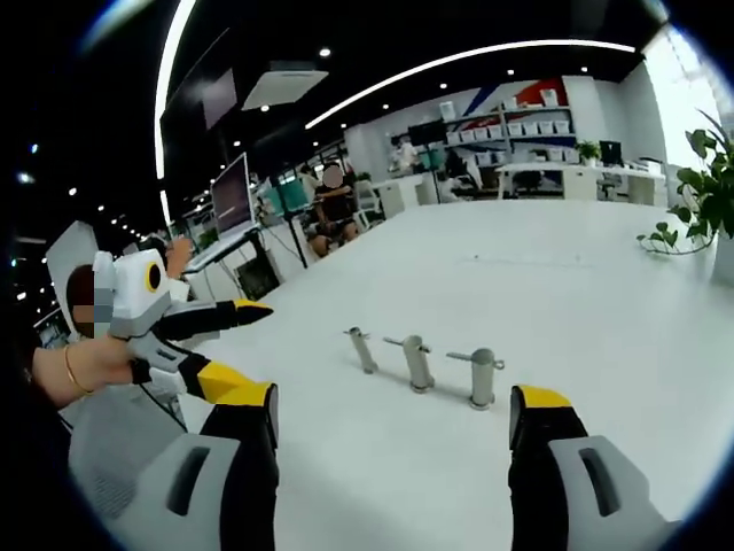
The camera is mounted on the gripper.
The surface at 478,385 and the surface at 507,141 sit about 5.36 m from each other.
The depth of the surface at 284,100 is 2.67 m.
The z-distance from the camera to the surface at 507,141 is 3.91 m.
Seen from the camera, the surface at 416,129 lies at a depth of 3.47 m.
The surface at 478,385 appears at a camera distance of 0.18 m.
